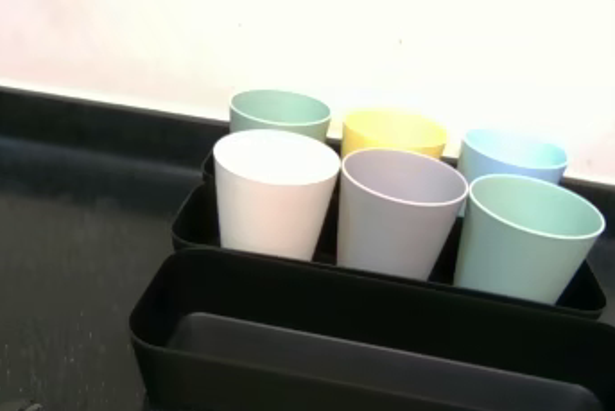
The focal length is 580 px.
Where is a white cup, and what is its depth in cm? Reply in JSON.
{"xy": [277, 167], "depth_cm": 38.8}
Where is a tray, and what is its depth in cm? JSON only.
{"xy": [284, 343], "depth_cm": 34.1}
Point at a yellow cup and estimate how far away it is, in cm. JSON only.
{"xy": [420, 130], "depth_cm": 43.3}
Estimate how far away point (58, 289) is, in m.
0.367
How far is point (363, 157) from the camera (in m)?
0.369
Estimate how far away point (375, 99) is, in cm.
47.6
